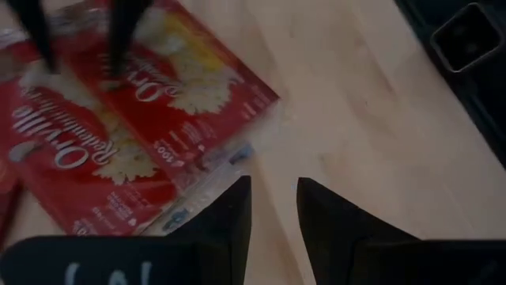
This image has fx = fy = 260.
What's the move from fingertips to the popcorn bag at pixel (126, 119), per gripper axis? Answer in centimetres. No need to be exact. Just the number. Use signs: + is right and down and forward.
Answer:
[-9, -2, 6]
